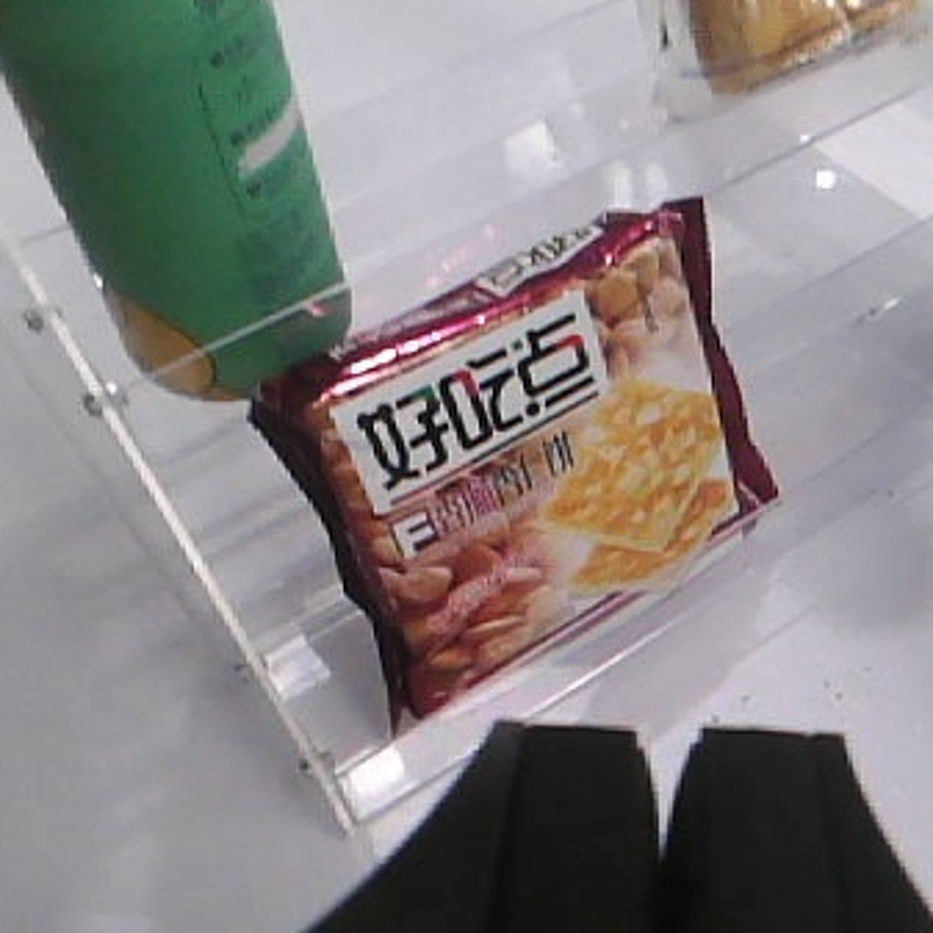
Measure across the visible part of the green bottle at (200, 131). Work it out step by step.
True size ~ 6.3 cm
Edge pixels: (47, 172), (298, 105)
Apparent size = sqrt((298 - 47)**2 + (172 - 105)**2) = 260 px
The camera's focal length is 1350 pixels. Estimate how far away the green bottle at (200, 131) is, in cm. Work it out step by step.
Distance = focal length * true size / apparent size = 1350 * 6.3 / 260 = 32.7 cm
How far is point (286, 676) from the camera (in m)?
0.449
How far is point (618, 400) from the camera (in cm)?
40.3
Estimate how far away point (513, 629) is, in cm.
41.6
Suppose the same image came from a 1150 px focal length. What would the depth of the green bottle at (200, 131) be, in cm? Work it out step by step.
Distance = focal length * true size / apparent size = 1150 * 6.3 / 260 = 27.9 cm
